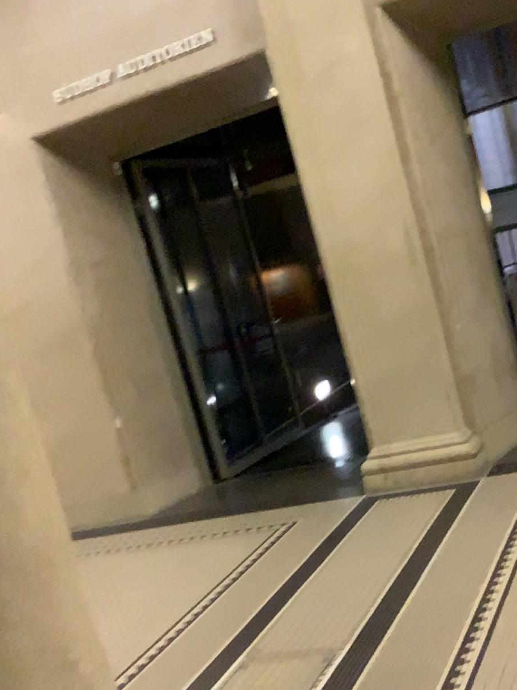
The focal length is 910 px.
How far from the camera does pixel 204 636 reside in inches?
150

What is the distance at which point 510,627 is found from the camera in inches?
122

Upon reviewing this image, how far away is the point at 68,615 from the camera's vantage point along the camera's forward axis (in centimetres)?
208

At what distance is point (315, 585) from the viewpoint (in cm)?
405

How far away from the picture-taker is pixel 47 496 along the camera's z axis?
6.85ft

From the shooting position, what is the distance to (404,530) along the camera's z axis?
14.7 feet

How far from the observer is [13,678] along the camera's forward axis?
1.95m

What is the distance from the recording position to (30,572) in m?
2.00

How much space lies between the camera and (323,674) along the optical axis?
3153mm
